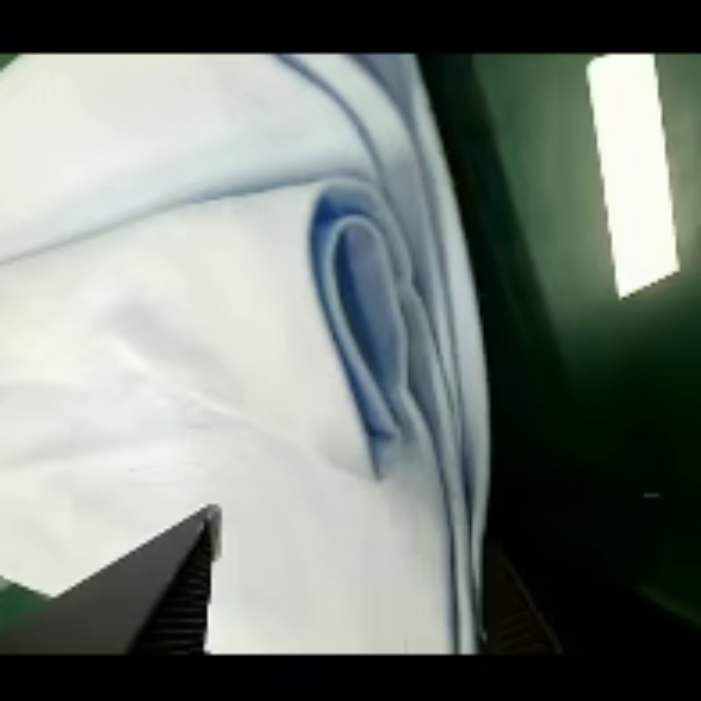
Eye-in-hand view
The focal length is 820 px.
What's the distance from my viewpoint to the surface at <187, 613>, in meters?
0.169
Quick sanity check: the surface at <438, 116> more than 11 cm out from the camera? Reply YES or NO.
YES
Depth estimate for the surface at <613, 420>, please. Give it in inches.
6.5
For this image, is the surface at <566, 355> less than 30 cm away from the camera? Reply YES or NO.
YES
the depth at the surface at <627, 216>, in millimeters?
150
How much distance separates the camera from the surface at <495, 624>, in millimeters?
181
